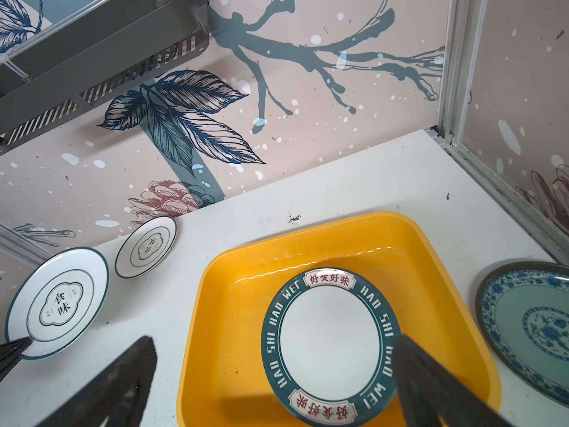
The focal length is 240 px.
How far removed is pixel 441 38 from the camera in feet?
1.523

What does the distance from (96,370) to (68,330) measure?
0.367 ft

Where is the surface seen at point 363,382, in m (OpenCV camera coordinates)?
(0.088, 0.175, 0.271)

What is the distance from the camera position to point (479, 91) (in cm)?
47.0

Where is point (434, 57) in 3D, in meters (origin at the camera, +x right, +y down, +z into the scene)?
(0.296, -0.289, 0.486)

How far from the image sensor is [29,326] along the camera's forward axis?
1.300ft

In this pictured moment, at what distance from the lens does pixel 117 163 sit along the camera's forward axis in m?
0.571

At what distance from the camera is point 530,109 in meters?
0.374

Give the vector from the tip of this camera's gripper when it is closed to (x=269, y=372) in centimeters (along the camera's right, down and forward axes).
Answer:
(-1.5, 14.0, 21.2)

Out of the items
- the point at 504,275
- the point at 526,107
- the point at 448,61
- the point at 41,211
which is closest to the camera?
the point at 504,275

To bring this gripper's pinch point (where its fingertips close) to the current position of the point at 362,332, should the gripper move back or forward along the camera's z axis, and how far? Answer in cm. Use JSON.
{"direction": "forward", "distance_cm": 20.9}

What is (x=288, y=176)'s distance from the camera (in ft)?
2.102

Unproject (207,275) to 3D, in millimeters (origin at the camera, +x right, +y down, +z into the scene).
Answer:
(-134, 100, 411)

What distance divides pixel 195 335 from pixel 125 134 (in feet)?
1.461

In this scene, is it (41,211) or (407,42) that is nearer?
(407,42)

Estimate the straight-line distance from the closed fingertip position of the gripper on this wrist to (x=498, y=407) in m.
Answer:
0.249

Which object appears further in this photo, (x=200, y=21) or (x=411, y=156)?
(x=411, y=156)

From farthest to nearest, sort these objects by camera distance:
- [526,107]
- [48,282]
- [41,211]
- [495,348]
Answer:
[41,211] > [48,282] > [526,107] > [495,348]

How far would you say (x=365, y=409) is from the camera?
0.253 m

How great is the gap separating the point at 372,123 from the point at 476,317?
408mm

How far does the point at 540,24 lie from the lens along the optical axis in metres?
0.323

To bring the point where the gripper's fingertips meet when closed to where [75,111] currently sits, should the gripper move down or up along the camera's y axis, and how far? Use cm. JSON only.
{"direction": "up", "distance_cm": 18.8}

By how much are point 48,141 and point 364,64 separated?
0.709m

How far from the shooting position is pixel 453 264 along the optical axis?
1.205 feet

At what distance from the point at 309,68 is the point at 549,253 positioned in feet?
1.545

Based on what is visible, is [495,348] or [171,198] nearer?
[495,348]

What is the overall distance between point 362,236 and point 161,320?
0.413 metres
